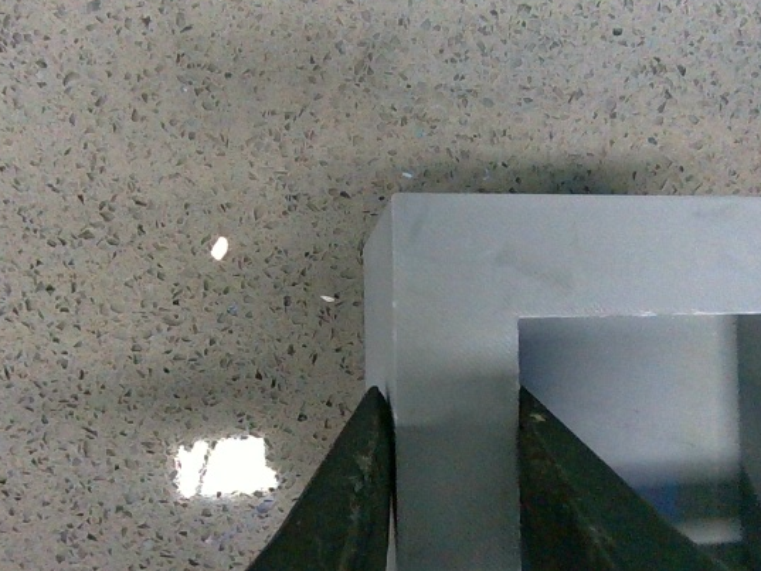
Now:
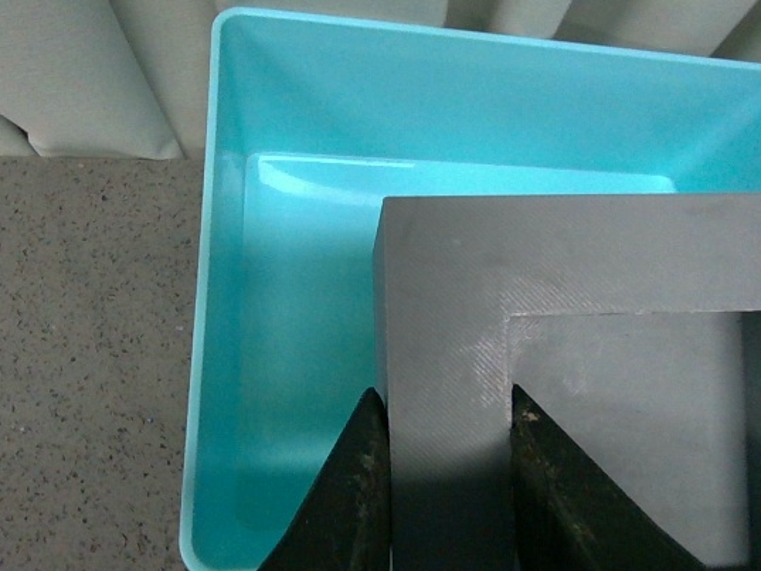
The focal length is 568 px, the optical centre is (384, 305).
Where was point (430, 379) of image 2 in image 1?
moved
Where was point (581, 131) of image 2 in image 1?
out of view
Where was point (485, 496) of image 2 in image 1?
moved
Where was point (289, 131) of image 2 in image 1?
out of view
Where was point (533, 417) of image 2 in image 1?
on the gripper
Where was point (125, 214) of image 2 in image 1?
out of view
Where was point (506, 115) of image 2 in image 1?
out of view
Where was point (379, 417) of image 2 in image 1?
on the gripper
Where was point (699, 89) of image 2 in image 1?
out of view
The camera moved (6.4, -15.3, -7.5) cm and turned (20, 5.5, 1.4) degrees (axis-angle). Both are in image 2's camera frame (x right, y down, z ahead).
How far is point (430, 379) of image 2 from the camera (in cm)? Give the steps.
Match in image 1: it moved, so can't triangulate
Depth: about 9.0 cm
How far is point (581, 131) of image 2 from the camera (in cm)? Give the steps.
Match in image 1: out of view, so can't triangulate
Depth: about 34.6 cm
